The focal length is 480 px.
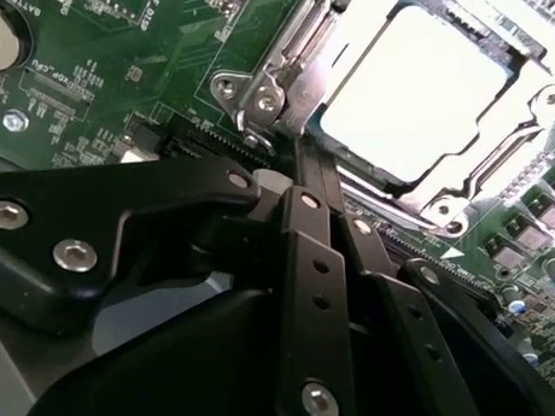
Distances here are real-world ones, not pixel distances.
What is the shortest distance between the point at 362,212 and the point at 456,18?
0.069 meters

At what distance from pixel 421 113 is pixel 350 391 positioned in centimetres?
9.6

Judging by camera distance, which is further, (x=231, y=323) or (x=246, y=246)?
(x=246, y=246)

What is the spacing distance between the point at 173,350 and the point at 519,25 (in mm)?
126

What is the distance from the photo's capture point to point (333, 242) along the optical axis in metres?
0.123

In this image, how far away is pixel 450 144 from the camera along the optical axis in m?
0.149

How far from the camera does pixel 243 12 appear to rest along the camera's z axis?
13.5 centimetres

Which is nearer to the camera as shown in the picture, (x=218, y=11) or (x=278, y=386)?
(x=278, y=386)

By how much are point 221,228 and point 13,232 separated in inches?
1.79

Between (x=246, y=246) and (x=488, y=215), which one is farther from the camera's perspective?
(x=488, y=215)

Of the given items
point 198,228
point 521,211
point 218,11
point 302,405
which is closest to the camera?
point 302,405

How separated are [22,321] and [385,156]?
0.112m

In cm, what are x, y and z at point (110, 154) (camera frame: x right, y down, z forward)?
(-5.6, -1.8, 16.0)

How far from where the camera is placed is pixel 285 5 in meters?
0.133

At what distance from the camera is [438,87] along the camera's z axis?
0.137 meters

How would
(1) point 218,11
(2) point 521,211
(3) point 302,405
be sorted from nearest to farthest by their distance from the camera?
(3) point 302,405
(1) point 218,11
(2) point 521,211

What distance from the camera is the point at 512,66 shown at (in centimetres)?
13.7

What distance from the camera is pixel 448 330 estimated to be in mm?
108

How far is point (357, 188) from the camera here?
16.2 cm

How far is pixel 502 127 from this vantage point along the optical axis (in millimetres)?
146

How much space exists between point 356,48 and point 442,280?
0.067m

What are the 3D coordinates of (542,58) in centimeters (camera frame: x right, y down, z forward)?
(7.7, -4.3, 13.8)

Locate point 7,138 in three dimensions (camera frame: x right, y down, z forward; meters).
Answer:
(-0.090, -0.023, 0.157)
